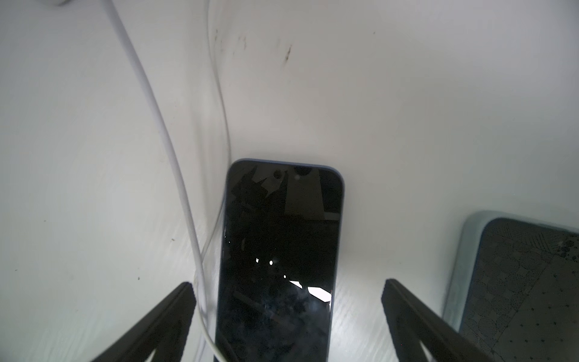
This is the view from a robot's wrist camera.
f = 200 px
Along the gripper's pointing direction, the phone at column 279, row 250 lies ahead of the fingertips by 2.9 cm.
